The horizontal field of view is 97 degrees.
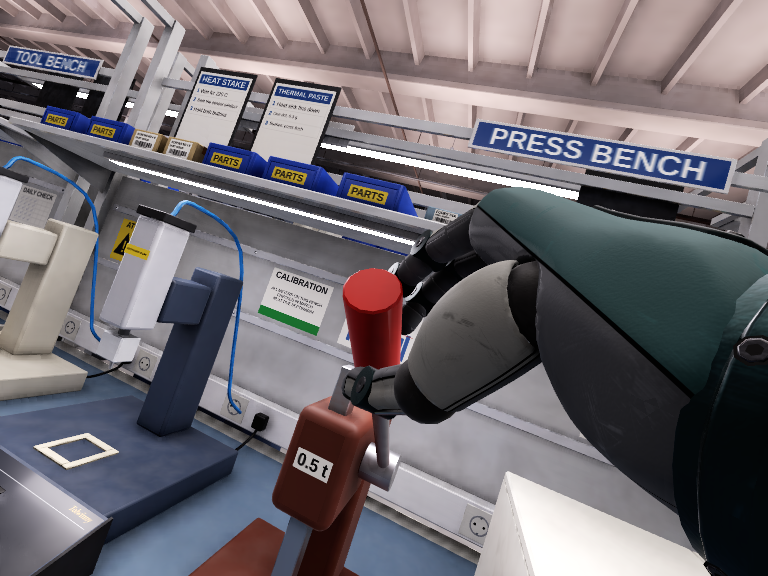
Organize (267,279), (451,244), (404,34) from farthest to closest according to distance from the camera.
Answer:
(404,34) > (267,279) > (451,244)

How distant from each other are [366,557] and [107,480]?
1.459 feet

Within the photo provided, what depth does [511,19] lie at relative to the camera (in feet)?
20.801

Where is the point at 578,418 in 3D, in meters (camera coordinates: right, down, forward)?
(0.037, 0.025, 0.066)

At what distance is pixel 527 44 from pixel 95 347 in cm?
844.7

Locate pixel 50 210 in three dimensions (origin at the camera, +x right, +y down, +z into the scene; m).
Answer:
(-1.178, -0.274, 1.201)

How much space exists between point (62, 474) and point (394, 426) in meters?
0.589

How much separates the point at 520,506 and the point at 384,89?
9338 mm

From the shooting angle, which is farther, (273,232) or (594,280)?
(273,232)

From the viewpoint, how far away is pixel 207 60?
130.1 centimetres

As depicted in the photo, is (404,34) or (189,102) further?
(404,34)

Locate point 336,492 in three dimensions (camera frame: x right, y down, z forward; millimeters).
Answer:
(-47, 202, 336)

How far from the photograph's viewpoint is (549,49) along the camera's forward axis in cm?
668.1

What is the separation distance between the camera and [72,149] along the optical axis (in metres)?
0.962

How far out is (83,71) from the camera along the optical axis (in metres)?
1.270

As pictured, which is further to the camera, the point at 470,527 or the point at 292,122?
the point at 292,122

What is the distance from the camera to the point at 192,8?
8.853 metres

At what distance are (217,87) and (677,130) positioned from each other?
8.588 m

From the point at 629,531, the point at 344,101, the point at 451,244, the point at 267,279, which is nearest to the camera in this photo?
the point at 451,244

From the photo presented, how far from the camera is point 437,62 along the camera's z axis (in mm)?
7755

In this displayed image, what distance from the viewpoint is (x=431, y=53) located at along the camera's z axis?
775.1cm

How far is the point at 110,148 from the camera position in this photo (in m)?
0.782

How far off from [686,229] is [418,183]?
1278.6 centimetres
